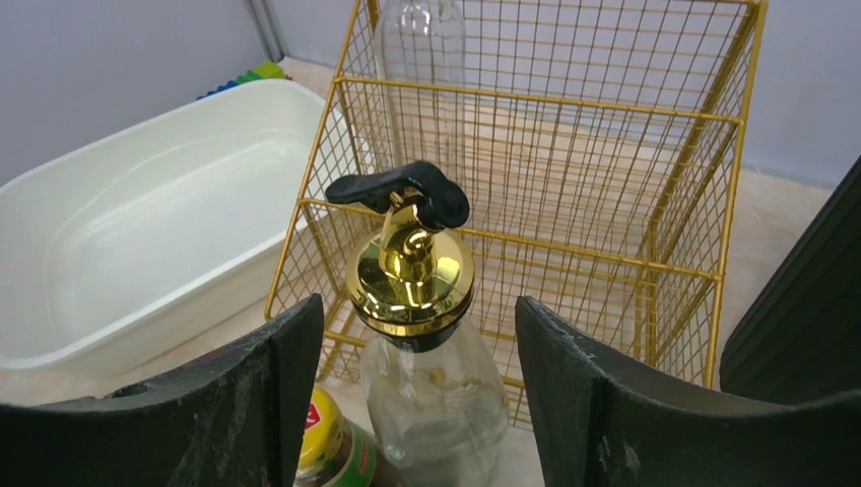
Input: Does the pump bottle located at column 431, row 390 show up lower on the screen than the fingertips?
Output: Yes
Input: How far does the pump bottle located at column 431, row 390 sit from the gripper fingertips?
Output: Roughly 1.1 inches
